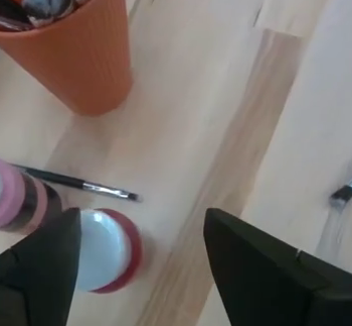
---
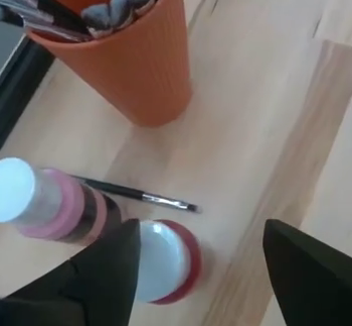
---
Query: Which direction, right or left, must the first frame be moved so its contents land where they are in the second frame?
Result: Right.
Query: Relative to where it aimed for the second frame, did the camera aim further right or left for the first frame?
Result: Right.
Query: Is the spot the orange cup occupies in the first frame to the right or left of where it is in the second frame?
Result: Left.
